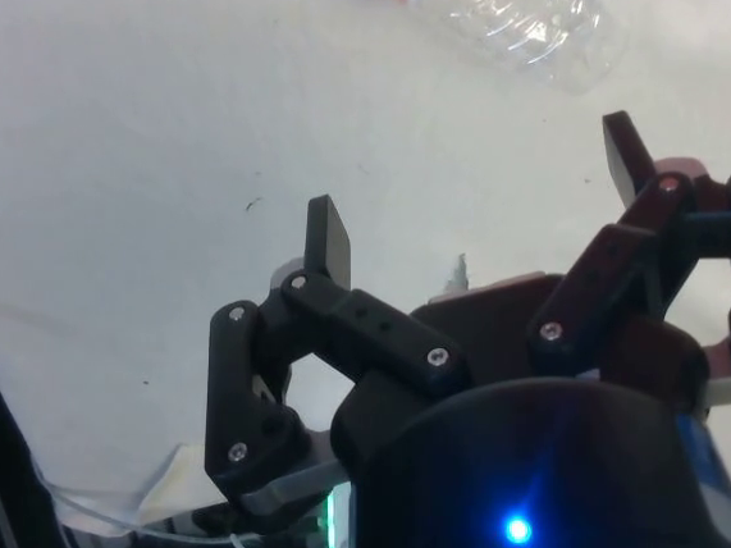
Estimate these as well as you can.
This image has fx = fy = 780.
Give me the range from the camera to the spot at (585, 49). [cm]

Approx. 39.5 cm.

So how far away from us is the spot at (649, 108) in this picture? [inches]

Approx. 19.2 in.

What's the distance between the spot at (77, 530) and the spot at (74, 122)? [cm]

Approx. 48.2 cm.

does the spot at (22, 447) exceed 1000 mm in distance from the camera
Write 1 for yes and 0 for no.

0

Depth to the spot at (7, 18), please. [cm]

Approx. 43.6 cm.

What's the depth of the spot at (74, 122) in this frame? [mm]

Approx. 481 mm.

